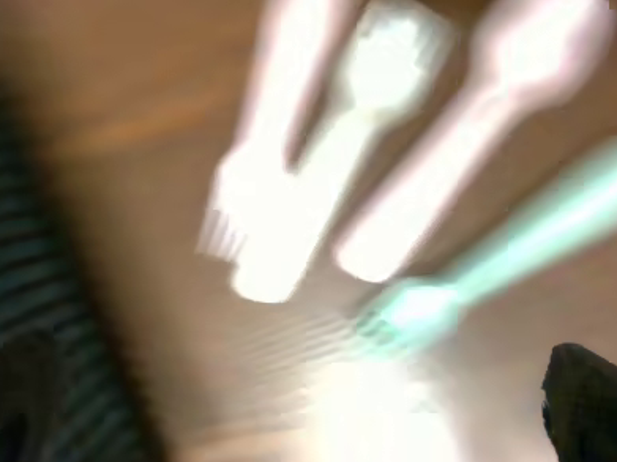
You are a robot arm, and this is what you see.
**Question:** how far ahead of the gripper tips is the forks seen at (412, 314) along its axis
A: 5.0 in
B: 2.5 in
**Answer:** A

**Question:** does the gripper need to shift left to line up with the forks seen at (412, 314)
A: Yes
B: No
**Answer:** B

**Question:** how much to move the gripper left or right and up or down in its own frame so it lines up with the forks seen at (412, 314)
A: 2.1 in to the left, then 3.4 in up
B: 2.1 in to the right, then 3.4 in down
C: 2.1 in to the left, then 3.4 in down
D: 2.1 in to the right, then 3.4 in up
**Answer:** B

